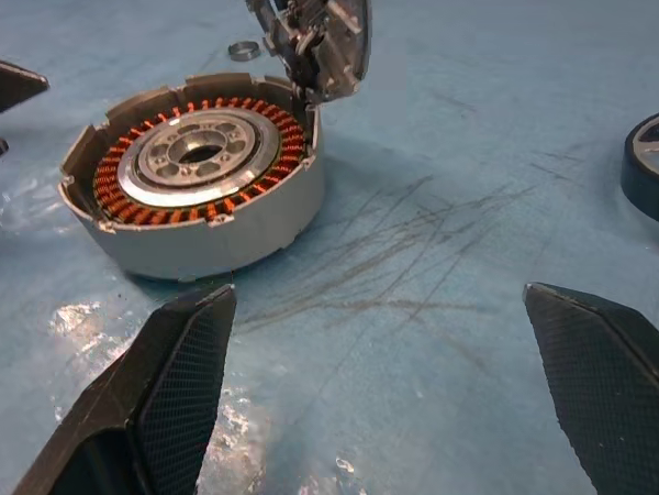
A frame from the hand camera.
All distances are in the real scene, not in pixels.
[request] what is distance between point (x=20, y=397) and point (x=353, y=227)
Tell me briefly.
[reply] Somewhere around 12.6 centimetres.
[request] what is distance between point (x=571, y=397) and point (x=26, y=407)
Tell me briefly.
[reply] Somewhere around 15.4 centimetres.
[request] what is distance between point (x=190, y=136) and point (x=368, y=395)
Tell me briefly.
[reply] Somewhere around 11.9 centimetres.
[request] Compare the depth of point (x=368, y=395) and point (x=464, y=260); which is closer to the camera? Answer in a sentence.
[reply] Point (x=368, y=395) is in front.
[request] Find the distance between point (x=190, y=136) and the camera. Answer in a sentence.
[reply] It's roughly 17.2 centimetres from the lens.
